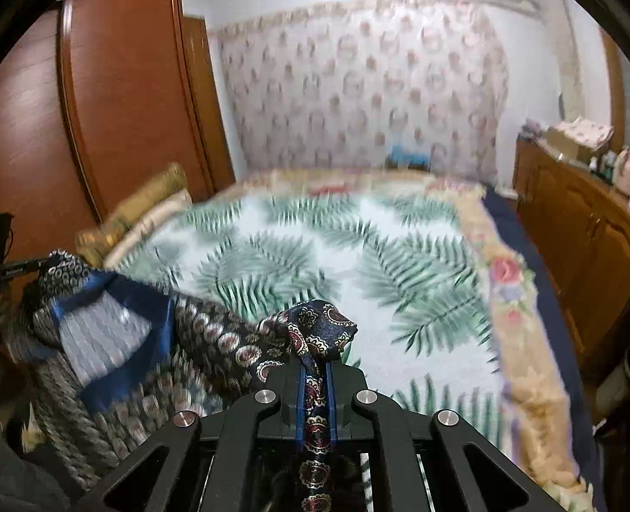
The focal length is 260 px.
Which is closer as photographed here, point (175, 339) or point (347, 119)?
point (175, 339)

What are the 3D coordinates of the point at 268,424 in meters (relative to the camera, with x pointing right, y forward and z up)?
(-0.014, 0.065, -0.048)

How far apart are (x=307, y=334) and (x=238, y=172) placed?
100.43 inches

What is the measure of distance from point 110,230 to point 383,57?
1978 millimetres

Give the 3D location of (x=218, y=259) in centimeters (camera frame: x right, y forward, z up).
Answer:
(-11.6, 30.8, -0.3)

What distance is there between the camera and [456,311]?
0.20 m

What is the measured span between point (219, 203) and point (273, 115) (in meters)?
1.86

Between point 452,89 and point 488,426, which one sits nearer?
point 488,426

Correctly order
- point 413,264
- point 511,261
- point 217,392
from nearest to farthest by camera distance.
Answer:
point 217,392 < point 413,264 < point 511,261

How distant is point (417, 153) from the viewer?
1.81m

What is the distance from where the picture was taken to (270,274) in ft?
0.89

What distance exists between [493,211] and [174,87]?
163.2 cm

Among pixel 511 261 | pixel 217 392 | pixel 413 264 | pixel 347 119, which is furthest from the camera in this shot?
pixel 347 119

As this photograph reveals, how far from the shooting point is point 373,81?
1621 millimetres

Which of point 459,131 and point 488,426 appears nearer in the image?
point 488,426

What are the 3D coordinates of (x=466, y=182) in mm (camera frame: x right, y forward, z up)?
(801, 1218, 405)

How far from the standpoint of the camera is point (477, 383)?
5.54 inches

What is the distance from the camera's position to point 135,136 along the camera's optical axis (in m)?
0.90

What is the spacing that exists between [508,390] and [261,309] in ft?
1.45

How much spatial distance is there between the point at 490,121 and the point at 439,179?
86.0 cm

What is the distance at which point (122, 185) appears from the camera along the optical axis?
87.8 cm

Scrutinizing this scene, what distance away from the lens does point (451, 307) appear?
0.657 ft

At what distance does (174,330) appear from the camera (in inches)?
7.34
